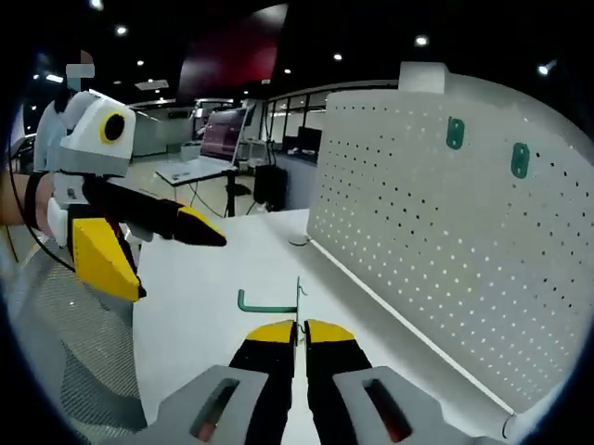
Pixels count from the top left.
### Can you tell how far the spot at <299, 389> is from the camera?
18.0cm

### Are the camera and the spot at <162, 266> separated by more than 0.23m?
yes

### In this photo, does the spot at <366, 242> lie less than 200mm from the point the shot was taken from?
no

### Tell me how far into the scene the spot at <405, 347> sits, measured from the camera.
24.2cm

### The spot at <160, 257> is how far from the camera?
35.0cm

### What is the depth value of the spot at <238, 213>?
248.5cm

